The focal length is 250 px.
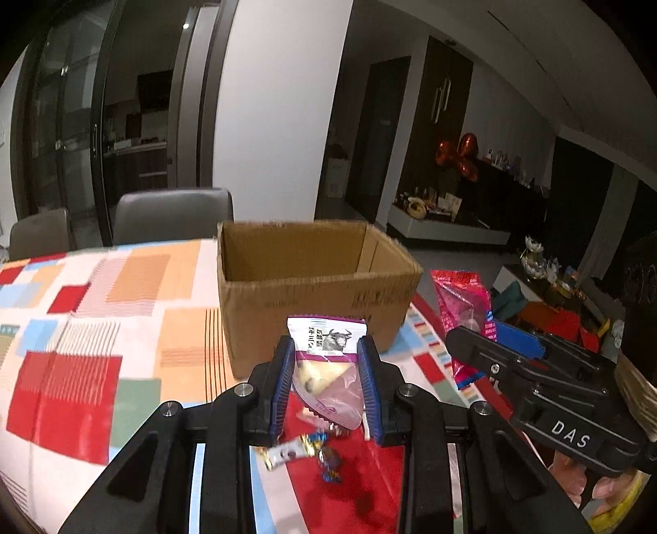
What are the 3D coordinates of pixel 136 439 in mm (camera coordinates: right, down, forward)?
(-57, 48, 48)

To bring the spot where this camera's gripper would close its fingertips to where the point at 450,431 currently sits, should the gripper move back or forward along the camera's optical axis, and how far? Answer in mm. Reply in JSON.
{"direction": "back", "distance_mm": 68}

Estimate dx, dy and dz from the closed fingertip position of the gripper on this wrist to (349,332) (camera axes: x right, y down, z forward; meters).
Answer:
(0.013, -0.007, 0.001)

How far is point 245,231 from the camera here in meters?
0.332

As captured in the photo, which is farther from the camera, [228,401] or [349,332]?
[349,332]

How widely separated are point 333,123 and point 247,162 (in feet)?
9.064

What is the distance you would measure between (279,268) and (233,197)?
1058 millimetres

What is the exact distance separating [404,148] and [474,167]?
78.1cm

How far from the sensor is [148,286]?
403 mm

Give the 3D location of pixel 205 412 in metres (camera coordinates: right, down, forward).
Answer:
(-0.040, 0.045, 0.070)

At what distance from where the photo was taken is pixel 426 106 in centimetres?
188.6

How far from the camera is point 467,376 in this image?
13.3 centimetres

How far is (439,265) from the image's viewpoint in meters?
2.332

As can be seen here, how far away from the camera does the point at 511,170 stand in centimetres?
256.4

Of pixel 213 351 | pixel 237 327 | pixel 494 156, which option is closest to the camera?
pixel 237 327

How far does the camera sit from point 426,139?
6.898 feet

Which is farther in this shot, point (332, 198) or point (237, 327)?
point (332, 198)

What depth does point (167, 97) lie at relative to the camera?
217.0cm

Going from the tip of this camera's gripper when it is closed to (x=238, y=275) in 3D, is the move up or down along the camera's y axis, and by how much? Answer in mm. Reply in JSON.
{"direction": "up", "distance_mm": 41}

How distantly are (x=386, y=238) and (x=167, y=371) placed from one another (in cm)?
36.3

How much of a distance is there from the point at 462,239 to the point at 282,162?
2229 millimetres

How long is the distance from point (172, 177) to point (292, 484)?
164.7 centimetres

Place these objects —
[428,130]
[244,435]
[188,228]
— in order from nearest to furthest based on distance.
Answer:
[244,435] < [188,228] < [428,130]

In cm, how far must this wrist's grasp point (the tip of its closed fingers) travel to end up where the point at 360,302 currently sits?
15.1

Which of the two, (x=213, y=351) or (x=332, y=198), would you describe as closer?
(x=213, y=351)

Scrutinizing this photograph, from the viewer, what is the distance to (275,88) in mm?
972

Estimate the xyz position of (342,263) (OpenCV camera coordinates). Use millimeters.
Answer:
(29, -27, 421)
